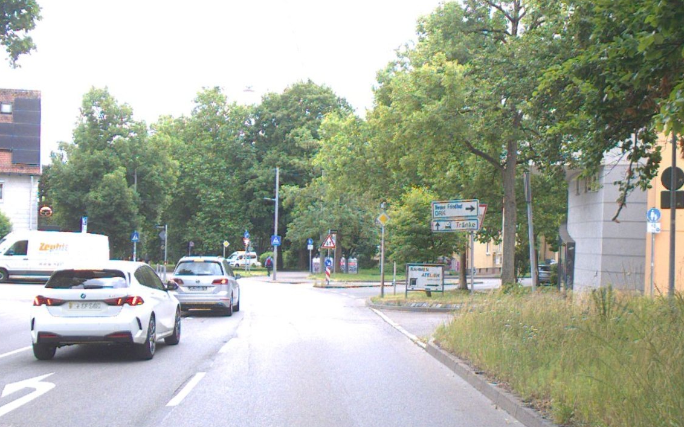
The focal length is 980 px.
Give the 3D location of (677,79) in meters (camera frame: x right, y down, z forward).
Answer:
(2.82, -1.07, 8.26)

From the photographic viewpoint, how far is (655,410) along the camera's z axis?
6.53m

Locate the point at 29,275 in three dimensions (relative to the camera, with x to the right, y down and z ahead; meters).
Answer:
(-15.27, 2.90, 47.62)

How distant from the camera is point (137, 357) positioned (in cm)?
1438

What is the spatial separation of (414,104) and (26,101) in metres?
45.2

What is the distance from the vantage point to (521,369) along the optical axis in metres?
11.5

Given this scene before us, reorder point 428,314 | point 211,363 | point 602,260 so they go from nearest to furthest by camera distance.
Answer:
1. point 211,363
2. point 428,314
3. point 602,260

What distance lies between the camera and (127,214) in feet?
225

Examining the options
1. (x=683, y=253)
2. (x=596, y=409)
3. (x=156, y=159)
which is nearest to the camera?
(x=596, y=409)

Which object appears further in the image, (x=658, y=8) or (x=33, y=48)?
(x=33, y=48)

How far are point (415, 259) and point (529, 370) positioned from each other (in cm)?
2446

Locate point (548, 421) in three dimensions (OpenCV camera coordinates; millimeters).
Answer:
(1873, 1805, 8799)

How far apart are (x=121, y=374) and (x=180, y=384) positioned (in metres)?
1.55

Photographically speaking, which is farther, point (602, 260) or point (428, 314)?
point (602, 260)

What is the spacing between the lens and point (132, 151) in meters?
70.9

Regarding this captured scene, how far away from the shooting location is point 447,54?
29269 mm

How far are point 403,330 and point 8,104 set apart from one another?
171ft

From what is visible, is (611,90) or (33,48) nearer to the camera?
(611,90)

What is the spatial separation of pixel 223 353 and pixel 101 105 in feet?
191

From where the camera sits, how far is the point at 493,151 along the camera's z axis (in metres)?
33.1

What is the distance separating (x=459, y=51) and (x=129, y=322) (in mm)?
18094

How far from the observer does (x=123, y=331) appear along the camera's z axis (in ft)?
46.0

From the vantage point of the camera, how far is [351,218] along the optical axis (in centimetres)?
7233
